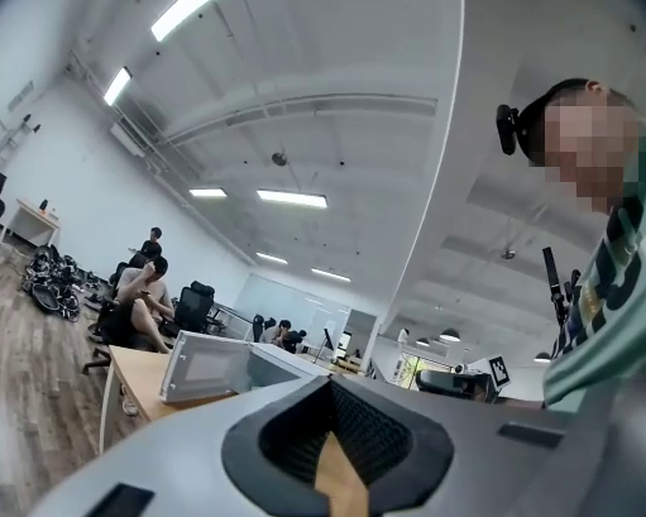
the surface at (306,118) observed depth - 238.2 centimetres.
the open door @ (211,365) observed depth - 59.4 centimetres.
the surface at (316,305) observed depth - 593.9 centimetres.
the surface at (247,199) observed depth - 483.4 centimetres.
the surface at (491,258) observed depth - 304.4 centimetres.
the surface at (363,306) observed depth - 581.3 centimetres.
